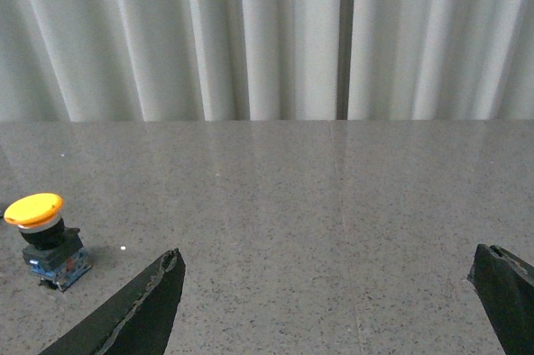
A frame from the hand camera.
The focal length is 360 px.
With respect to the gripper tips, the lateral displacement of the yellow button at (31, 212) is 20.5 cm to the left.
Counting only the direction the gripper points, the yellow button at (31, 212) is ahead of the jaw tips by 14.5 cm.
